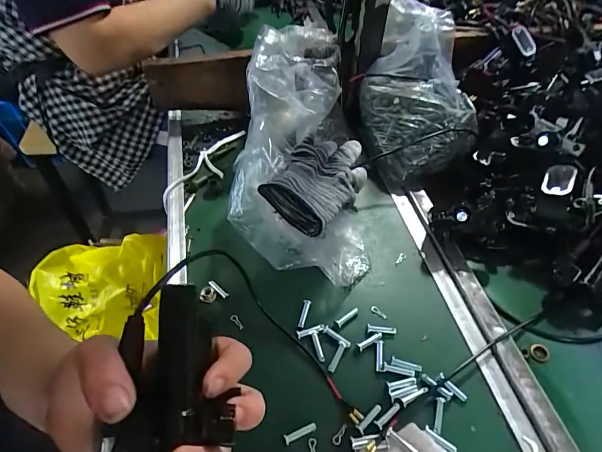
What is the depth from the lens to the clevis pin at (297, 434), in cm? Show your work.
Opposite edges: (284, 441), (316, 426)
Physical size across the view ≈ 2.8 cm
Size in the image = √((316 − 284)² + (441 − 426)²) = 35 px
Focal length ≈ 400 px
Depth = focal length × physical size / size in the image = 400 × 2.8 / 35 = 32.0 cm
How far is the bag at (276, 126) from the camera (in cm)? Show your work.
Opposite edges: (298, 25), (335, 285)
Physical size across the view ≈ 30.2 cm
Size in the image = √((335 − 298)² + (285 − 25)²) = 263 px
Depth = focal length × physical size / size in the image = 400 × 30.2 / 263 = 45.9 cm
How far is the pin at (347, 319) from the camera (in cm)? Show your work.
Opposite edges: (335, 325), (358, 311)
Physical size across the view ≈ 2.6 cm
Size in the image = √((358 − 335)² + (325 − 311)²) = 27 px
Depth = focal length × physical size / size in the image = 400 × 2.6 / 27 = 38.5 cm
